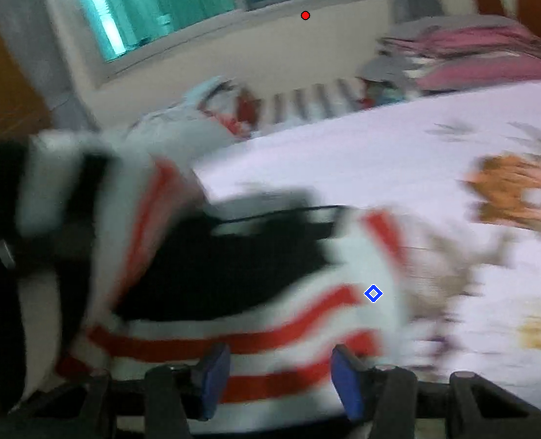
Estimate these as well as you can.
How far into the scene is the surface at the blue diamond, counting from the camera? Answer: Maybe 20.7 cm.
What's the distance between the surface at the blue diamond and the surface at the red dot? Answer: It comes to 168.9 cm.
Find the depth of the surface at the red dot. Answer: Close to 154.3 cm.
